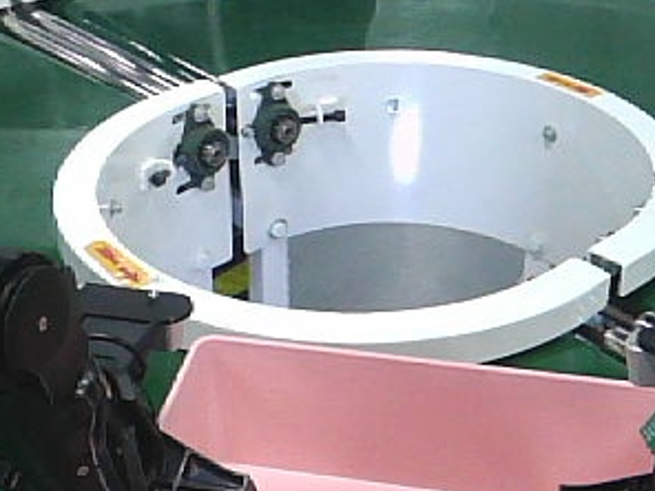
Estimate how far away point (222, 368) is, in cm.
71.8
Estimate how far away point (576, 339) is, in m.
0.887
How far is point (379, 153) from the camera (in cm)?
139.6
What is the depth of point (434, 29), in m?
1.565
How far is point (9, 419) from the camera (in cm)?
46.5
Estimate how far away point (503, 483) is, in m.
0.717
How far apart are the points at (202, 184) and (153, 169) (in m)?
0.092
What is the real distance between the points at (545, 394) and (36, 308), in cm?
36.4
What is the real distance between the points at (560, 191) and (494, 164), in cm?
10.0
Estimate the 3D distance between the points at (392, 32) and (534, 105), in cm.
34.2
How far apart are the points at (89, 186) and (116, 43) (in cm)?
54.6
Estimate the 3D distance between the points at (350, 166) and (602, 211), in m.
0.333
